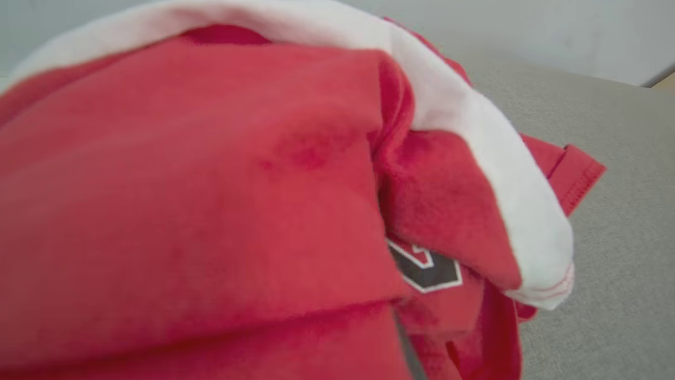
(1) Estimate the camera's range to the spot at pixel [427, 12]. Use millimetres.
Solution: Around 442 mm.
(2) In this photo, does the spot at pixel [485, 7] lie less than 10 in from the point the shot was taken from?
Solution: no
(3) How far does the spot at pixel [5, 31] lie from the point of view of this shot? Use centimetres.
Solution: Close to 36.0 cm.
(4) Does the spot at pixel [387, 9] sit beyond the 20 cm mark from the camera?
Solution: yes
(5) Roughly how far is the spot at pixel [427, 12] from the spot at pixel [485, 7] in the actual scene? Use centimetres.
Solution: approx 8.6 cm
